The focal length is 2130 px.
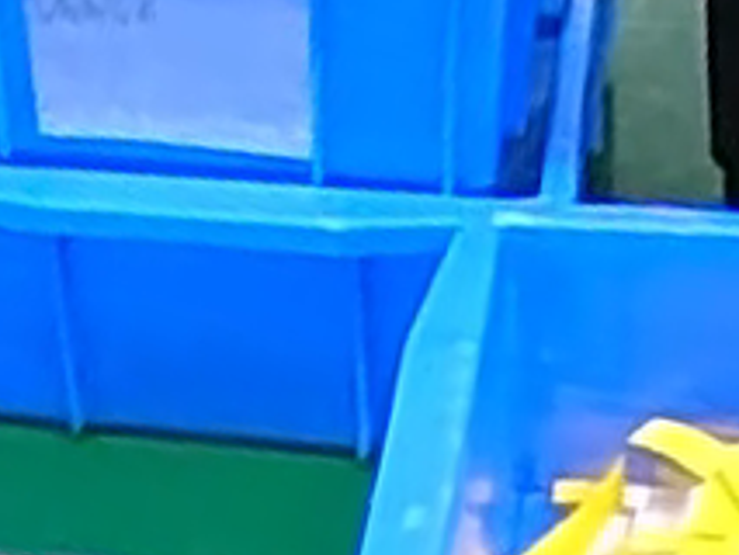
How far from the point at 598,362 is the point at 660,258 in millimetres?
23

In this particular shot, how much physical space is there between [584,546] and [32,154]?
0.118 metres

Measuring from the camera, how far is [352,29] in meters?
0.354

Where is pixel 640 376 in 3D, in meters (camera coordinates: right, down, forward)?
(0.046, 0.017, 0.369)

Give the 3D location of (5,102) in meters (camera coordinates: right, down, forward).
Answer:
(-0.065, -0.031, 0.373)

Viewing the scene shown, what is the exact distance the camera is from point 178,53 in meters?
0.366

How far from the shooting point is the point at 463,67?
1.167 feet

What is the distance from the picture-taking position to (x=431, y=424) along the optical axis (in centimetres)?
31.2

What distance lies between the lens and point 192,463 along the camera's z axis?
1.465ft

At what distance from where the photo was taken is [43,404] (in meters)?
0.412

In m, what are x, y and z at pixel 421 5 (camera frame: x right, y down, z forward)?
(0.009, -0.045, 0.348)

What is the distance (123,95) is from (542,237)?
3.09 inches

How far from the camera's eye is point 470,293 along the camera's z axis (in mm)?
340

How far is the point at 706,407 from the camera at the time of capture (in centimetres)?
37.2

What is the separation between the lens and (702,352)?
365mm
